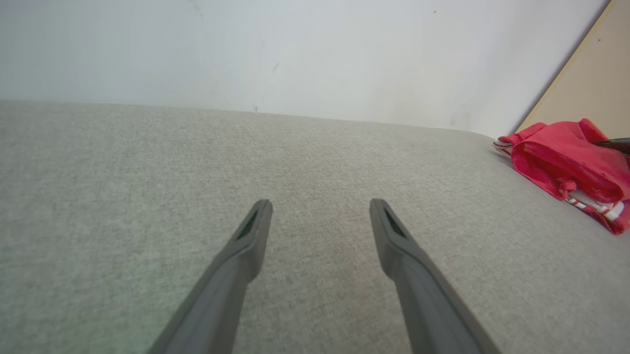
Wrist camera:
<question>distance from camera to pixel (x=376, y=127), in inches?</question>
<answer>12.0 in</answer>
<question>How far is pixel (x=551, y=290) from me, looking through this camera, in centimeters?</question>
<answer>13.9 cm</answer>
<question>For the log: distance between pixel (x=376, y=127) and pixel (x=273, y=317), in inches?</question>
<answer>10.5 in</answer>
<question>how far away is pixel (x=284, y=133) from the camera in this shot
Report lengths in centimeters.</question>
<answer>21.3 cm</answer>
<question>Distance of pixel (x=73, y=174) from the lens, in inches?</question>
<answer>4.4 in</answer>
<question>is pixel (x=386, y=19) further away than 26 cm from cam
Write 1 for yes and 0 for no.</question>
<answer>1</answer>
